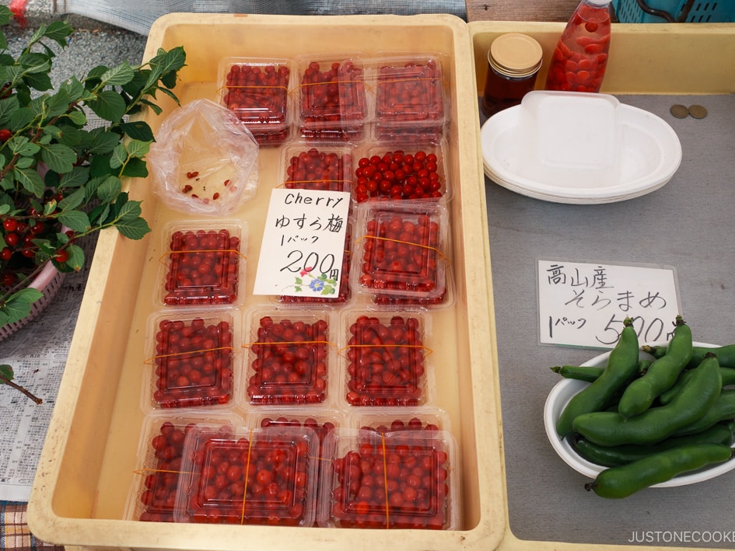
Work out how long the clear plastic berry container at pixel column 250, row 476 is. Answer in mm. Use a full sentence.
At full length, the clear plastic berry container at pixel column 250, row 476 measures close to 134 mm.
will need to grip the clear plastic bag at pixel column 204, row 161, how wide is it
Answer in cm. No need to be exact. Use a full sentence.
The width across the clear plastic bag at pixel column 204, row 161 works out to 15 cm.
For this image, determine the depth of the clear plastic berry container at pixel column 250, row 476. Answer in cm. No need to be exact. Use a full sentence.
The estimated depth of the clear plastic berry container at pixel column 250, row 476 from the camera is 79 cm.
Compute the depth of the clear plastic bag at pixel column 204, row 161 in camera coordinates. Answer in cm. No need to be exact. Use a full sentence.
Relative to the camera, the clear plastic bag at pixel column 204, row 161 sits at a depth of 105 cm.
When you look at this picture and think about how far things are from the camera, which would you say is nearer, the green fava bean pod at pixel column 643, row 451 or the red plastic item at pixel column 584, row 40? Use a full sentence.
In the depth comparison of the green fava bean pod at pixel column 643, row 451 and the red plastic item at pixel column 584, row 40, the closer one is the green fava bean pod.
